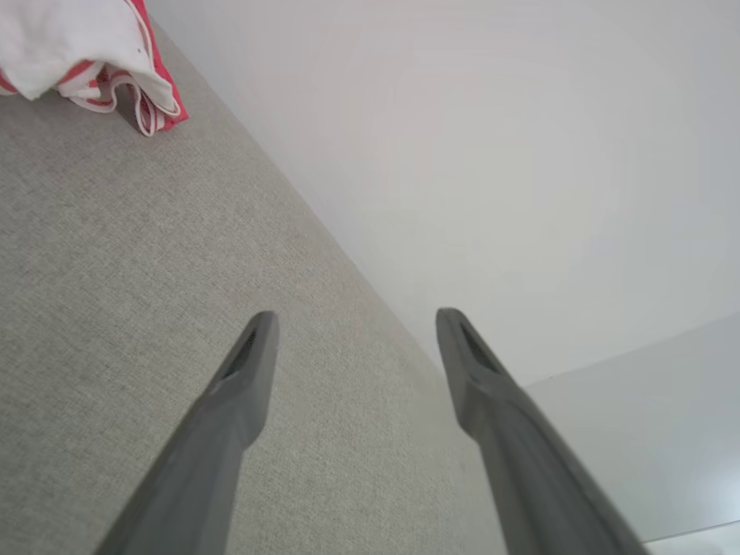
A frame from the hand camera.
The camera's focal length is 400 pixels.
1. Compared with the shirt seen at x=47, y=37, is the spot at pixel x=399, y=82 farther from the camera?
yes
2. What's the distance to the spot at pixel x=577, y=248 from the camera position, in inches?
roughly 24.4 inches
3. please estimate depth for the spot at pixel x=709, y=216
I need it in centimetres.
roughly 57.0 centimetres
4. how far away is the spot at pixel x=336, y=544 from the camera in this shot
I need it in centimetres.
roughly 23.5 centimetres
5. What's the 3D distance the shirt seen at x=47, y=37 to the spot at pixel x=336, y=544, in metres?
roughly 0.286 metres
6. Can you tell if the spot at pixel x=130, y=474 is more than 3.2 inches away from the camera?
yes
